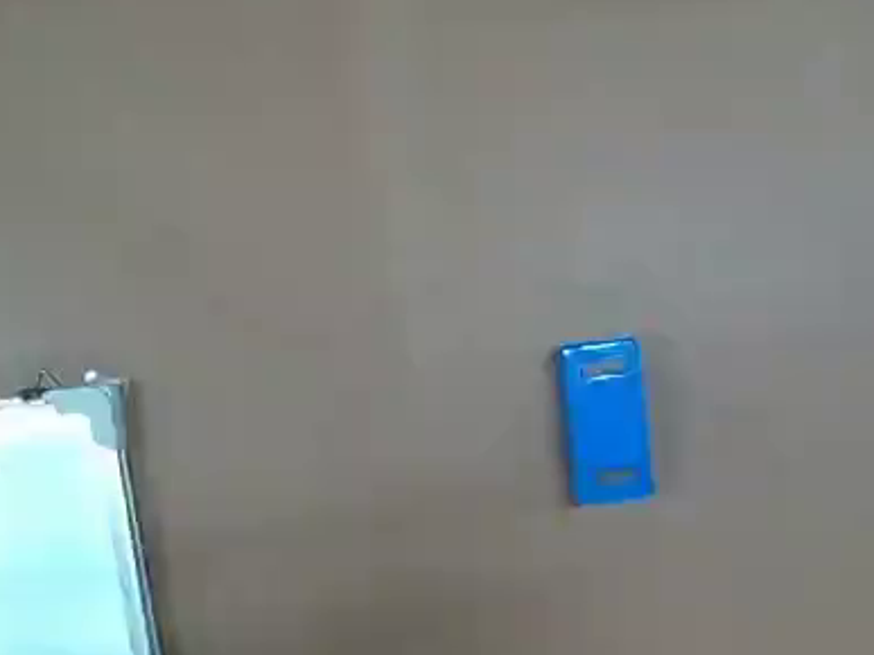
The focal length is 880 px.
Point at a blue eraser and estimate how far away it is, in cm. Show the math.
Position in the image: (601, 382)
Edge pixels: (597, 341), (614, 503)
Size in pixels = sqrt((614 - 597)**2 + (503 - 341)**2) = 163 px
True size ~ 10.8 cm
Distance = focal length * true size / size in pixels = 880 * 10.8 / 163 = 58.3 cm
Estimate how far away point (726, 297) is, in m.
0.606
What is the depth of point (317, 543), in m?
0.621
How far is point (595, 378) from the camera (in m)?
0.579
